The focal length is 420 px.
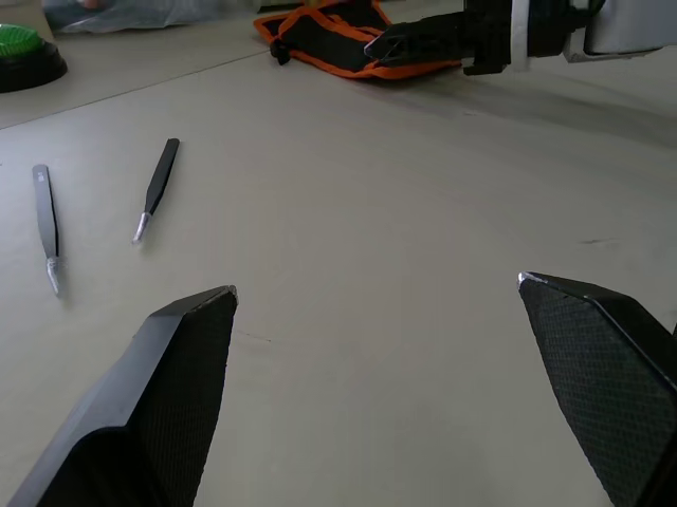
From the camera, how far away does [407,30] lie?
31.2cm

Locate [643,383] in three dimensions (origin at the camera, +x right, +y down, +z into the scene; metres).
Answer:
(0.047, 0.020, 0.062)

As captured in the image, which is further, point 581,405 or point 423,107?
point 423,107

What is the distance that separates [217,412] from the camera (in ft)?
0.289

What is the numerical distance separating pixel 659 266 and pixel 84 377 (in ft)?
0.814

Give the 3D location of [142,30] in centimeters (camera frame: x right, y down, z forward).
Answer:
(-21.8, -24.9, 46.2)

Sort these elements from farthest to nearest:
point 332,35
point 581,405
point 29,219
1. point 332,35
2. point 29,219
3. point 581,405

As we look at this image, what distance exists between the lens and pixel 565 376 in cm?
8.2

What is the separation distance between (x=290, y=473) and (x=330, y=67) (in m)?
0.339

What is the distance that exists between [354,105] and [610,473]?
291 millimetres

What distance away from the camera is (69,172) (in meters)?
0.237

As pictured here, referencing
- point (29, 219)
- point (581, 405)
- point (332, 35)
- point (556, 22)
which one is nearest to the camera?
point (581, 405)

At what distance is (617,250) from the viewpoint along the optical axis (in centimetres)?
20.0

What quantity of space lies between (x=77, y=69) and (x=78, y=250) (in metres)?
0.267

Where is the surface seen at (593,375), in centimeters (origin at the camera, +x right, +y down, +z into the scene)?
(4.6, 2.2, 7.4)

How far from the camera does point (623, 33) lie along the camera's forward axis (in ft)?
0.846

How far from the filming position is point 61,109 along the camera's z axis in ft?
0.996

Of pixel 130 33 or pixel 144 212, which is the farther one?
pixel 130 33

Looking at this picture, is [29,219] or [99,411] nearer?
[99,411]

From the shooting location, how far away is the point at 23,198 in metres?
0.219

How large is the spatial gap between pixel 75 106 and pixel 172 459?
32.9 cm

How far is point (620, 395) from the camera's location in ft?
0.218

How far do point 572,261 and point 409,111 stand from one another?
0.168 m
